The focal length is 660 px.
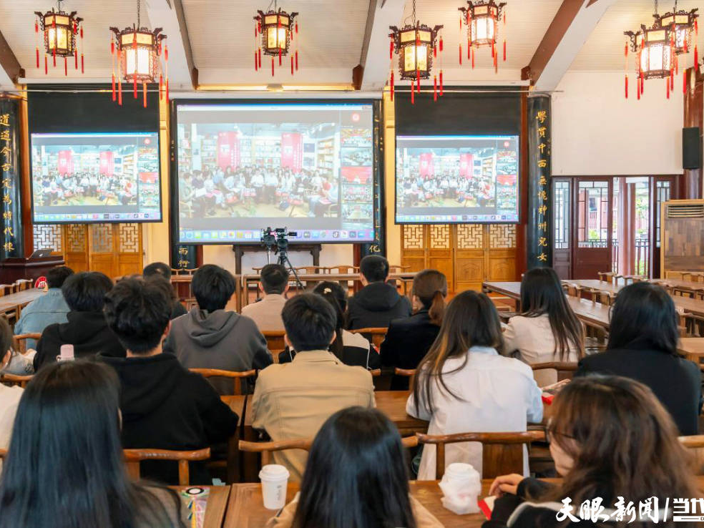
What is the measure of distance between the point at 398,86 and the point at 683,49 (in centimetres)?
358

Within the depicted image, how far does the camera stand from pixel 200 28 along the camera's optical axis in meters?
8.53

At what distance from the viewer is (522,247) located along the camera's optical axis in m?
9.71

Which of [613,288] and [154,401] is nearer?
[154,401]

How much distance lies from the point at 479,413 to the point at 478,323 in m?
0.29

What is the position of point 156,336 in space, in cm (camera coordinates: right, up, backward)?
(-64, -24, -215)

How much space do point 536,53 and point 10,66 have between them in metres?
7.16

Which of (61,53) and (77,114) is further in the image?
(77,114)

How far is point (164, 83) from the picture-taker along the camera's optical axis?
8.54 meters

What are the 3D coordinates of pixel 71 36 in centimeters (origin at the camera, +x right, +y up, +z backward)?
(-302, 244, -700)

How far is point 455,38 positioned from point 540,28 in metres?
1.13

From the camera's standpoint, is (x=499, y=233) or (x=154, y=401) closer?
(x=154, y=401)

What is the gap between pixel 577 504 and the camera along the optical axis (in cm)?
113

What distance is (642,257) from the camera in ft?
33.1

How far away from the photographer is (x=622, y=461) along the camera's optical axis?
1117mm

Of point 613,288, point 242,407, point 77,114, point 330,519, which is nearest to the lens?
point 330,519

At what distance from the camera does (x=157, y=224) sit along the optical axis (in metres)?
9.49

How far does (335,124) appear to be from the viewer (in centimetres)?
883

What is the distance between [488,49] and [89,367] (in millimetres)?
8980

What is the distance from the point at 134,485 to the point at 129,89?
28.6ft

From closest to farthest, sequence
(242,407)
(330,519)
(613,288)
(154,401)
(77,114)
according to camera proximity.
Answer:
(330,519)
(154,401)
(242,407)
(613,288)
(77,114)

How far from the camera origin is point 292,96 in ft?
28.7

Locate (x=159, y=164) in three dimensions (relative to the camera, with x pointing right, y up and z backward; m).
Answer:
(-2.60, 1.35, -8.83)
